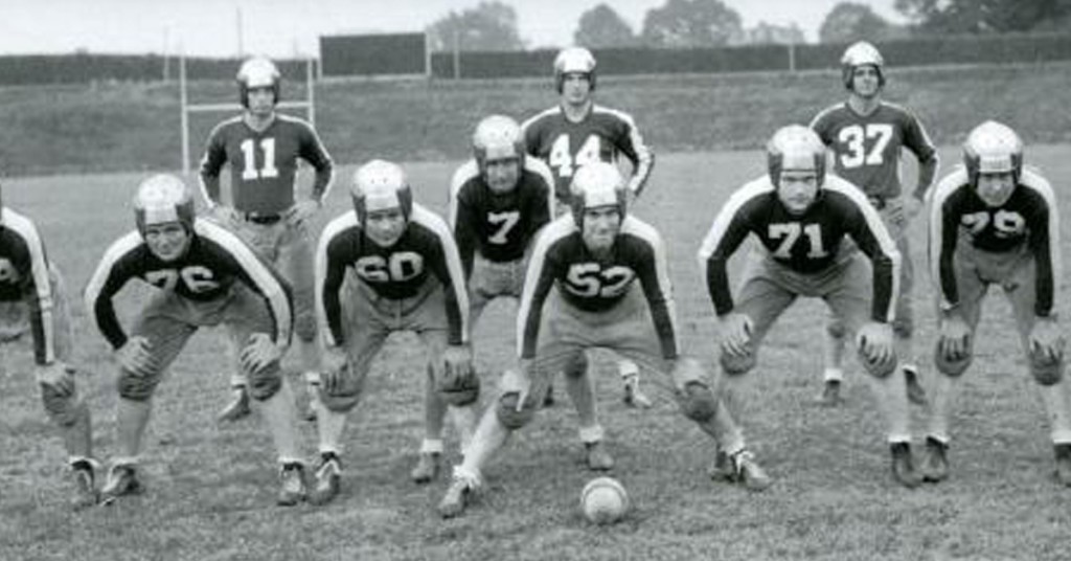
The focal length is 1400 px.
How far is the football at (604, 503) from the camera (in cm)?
685.5
